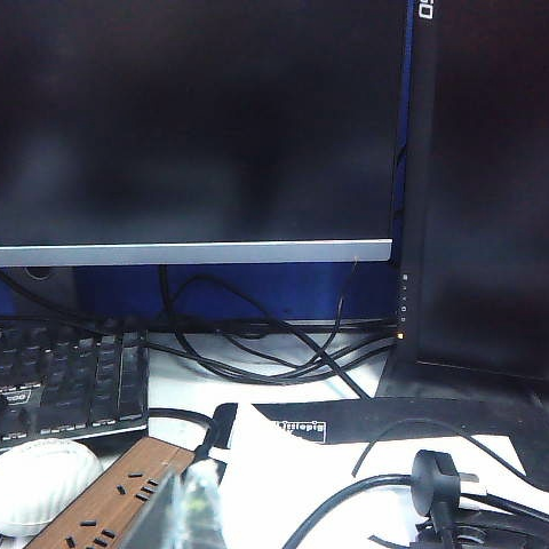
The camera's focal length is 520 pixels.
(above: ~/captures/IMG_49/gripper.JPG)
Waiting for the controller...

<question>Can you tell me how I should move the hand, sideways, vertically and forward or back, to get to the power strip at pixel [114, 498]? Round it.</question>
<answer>Expressed in the hand's own frame, the displacement to the power strip at pixel [114, 498] is 0.06 meters to the left, 0.19 meters down and 0.13 meters forward.</answer>
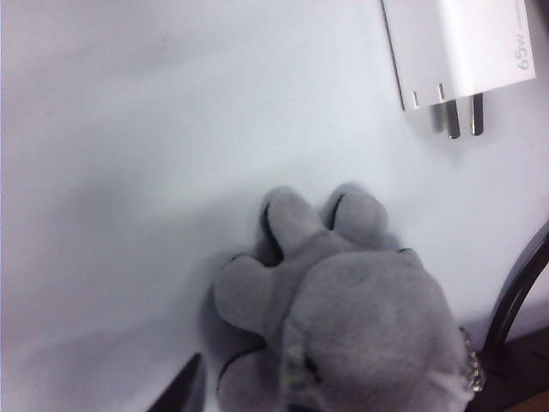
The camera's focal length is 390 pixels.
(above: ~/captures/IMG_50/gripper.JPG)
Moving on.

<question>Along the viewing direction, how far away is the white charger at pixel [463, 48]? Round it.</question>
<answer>The camera depth at the white charger at pixel [463, 48] is 0.13 meters.</answer>
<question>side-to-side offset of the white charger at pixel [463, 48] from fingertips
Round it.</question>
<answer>Lining my fingers up with the white charger at pixel [463, 48] takes a sideways move of 0.07 meters to the right.</answer>
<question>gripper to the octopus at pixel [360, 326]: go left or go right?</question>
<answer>Relative to the gripper, the octopus at pixel [360, 326] is on the right.</answer>
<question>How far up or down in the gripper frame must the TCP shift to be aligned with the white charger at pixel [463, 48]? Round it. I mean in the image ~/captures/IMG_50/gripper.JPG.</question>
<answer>On the wrist cam picture, the white charger at pixel [463, 48] is away from where the fingers aim, vertically, by 0.06 meters up.</answer>
